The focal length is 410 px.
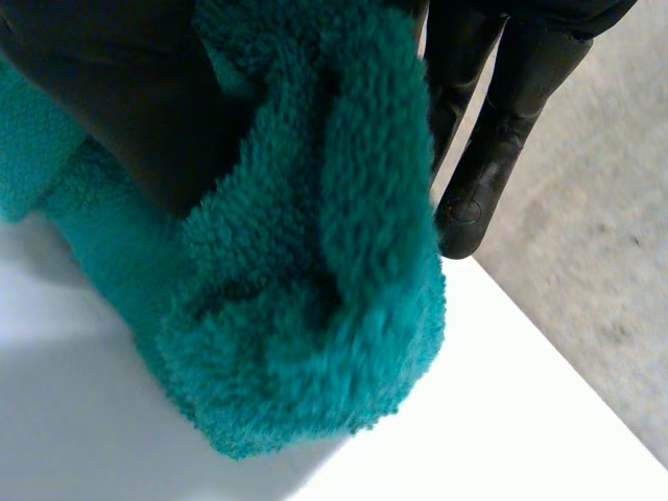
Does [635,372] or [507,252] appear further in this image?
[507,252]

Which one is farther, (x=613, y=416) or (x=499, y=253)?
(x=499, y=253)

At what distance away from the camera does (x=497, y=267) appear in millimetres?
614

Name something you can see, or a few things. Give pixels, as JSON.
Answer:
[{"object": "cloth", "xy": [313, 261]}]

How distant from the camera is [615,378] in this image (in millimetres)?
524

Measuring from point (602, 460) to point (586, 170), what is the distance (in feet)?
1.260

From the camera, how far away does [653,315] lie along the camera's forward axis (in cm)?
50.7

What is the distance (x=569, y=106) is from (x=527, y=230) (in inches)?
7.14

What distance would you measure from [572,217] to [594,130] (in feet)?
0.396

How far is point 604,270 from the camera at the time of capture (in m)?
0.539

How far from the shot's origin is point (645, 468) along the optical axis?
1.371ft

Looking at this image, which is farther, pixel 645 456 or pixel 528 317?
pixel 528 317

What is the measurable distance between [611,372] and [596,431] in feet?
0.609

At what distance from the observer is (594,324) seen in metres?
0.541

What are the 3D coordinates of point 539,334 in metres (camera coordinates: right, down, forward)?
(0.274, 0.115, 0.537)

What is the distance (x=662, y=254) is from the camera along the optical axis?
507mm

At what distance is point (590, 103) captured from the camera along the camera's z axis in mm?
561

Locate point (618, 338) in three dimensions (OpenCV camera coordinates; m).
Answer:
(0.371, 0.118, 0.525)
